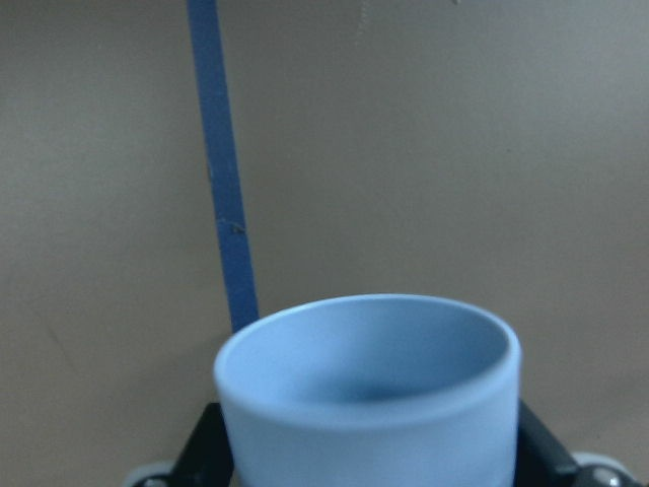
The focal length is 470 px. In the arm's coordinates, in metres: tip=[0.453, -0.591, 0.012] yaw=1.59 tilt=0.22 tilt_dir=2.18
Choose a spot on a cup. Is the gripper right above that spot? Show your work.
Cup: pixel (370, 390)
Spot straight below the gripper: (353, 404)
Gap right in the picture: about 0.000 m
Gap up in the picture: about 0.011 m
Picture right, in the arm's axes = (cos(yaw), sin(yaw)) = (cos(1.59), sin(1.59)) = (-0.019, 1.000)
Picture up, in the arm's axes = (-sin(yaw), cos(yaw)) = (-1.000, -0.019)
Move = gap right * picture right + gap up * picture up = 0.000 * (-0.019, 1.000) + 0.011 * (-1.000, -0.019) = (-0.011, 0.000) m
Goal = tip + move = (0.453, -0.591) + (-0.011, 0.000) = (0.442, -0.591) m
Distance to move = sqrt((-0.011)^2 + 0.000^2) = 0.011 m
Lined up (within 0.02 m)? 0.011 < 0.02, so yes
